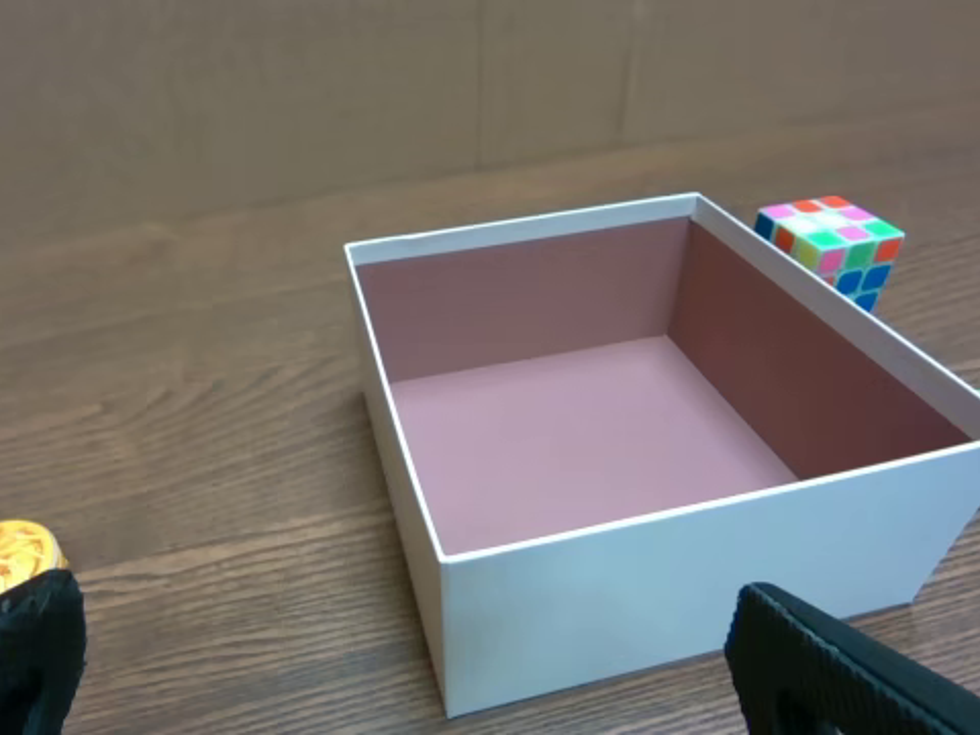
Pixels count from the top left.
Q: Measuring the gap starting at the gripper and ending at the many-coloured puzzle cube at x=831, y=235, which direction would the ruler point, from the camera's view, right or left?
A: Right.
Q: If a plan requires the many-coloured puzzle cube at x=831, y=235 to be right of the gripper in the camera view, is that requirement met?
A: Yes.
